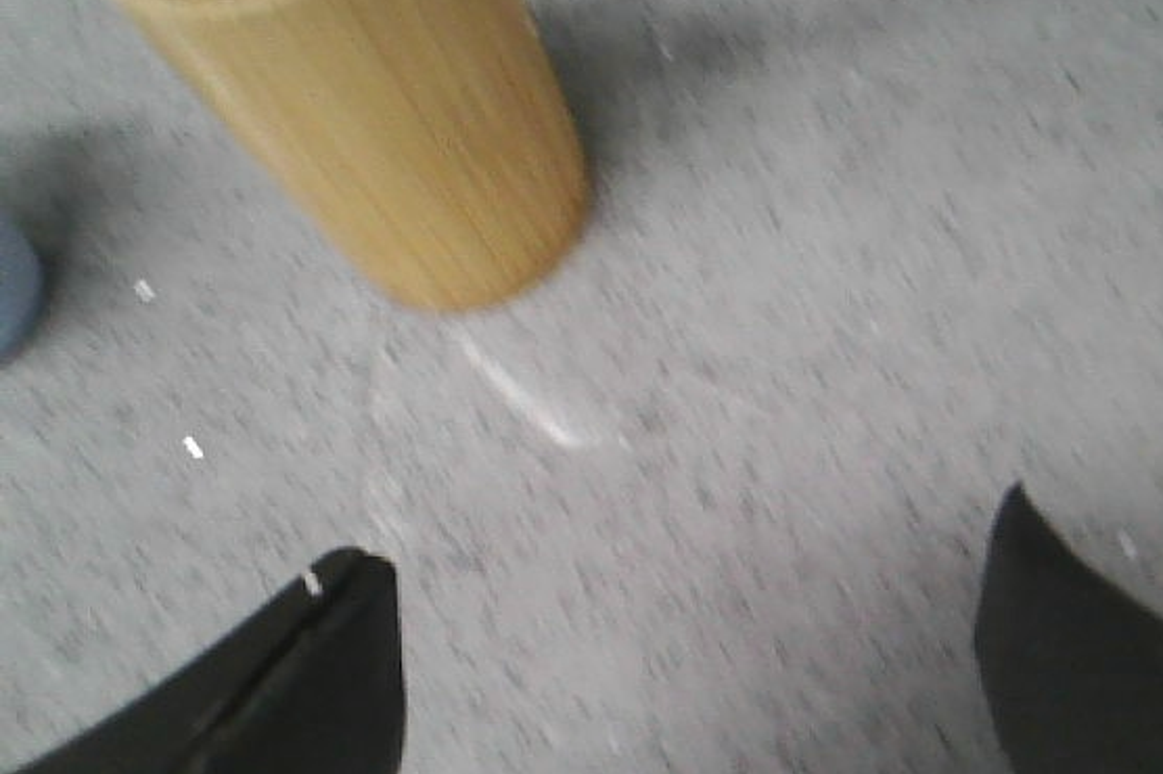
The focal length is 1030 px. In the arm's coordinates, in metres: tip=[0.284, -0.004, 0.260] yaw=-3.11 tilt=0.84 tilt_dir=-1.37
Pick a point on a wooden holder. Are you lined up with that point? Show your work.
Wooden holder: at (365, 47)
Spot straight below the gripper: (807, 742)
Gap right in the picture ≈ -0.067 m
Gap up in the picture ≈ 0.120 m
Picture right, in the arm's axes = (cos(yaw), sin(yaw)) = (cos(-3.11), sin(-3.11)) = (-1.000, -0.032)
Picture up, in the arm's axes = (-sin(yaw), cos(yaw)) = (0.032, -1.000)
Move = gap right × picture right + gap up × picture up = -0.067 × (-1.000, -0.032) + 0.120 × (0.032, -1.000) = (0.071, -0.118) m
New position = tip + move = (0.284, -0.004) + (0.071, -0.118) = (0.355, -0.122) m
Length of the move = √(0.071² + (-0.118)²) = 0.138 m
Lined up (within 0.02 m)? 0.138 ≥ 0.02, so no
